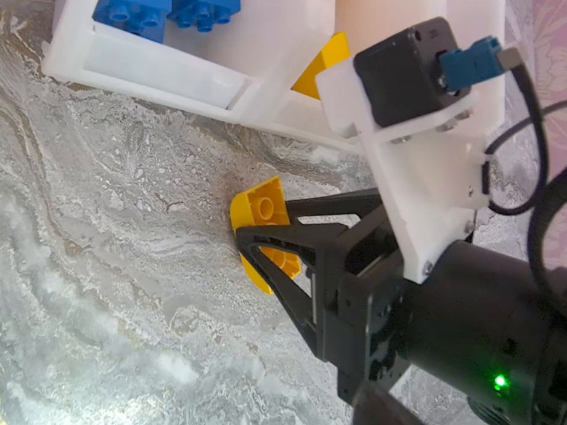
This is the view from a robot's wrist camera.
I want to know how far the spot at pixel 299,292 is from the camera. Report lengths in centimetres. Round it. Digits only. 25
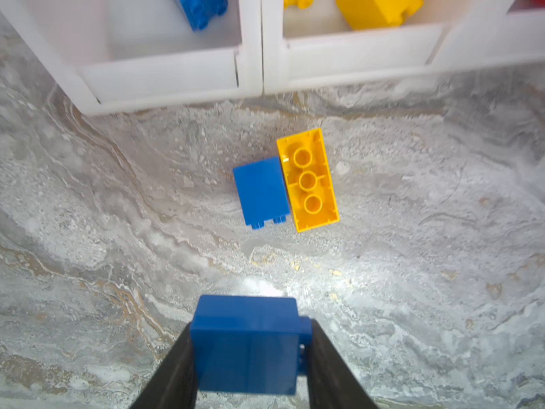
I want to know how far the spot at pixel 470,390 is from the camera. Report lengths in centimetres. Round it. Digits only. 23
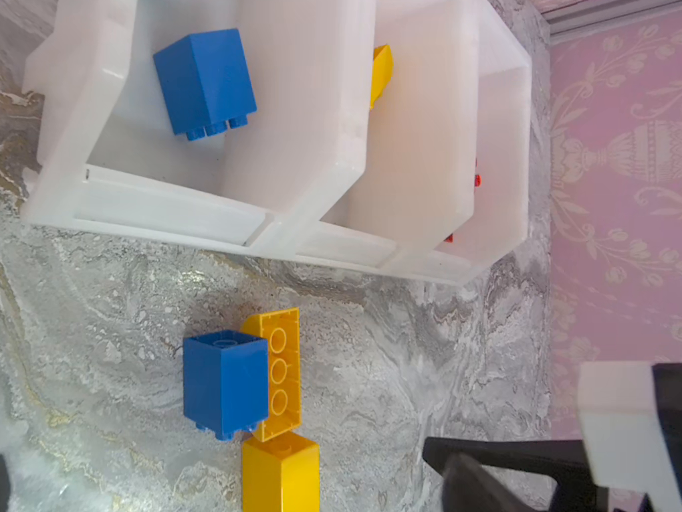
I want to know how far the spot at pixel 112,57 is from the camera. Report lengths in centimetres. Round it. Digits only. 11
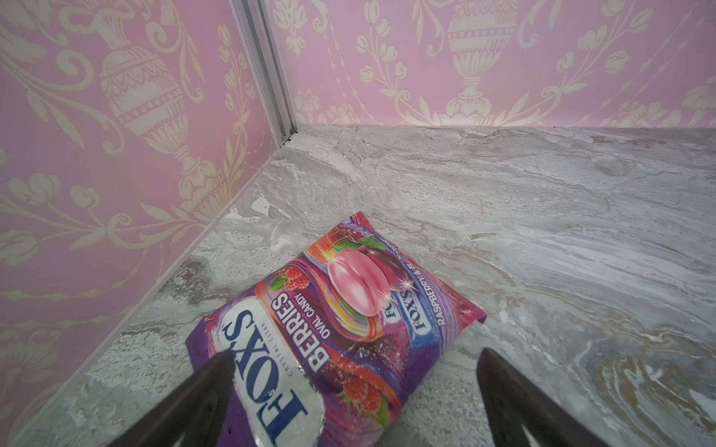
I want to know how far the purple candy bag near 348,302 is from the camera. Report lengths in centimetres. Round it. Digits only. 15
